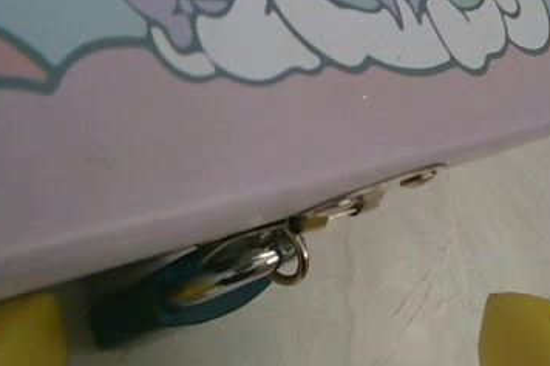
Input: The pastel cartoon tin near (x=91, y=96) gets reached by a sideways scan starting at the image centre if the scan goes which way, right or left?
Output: left
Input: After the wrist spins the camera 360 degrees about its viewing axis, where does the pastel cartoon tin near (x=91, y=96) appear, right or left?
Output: left
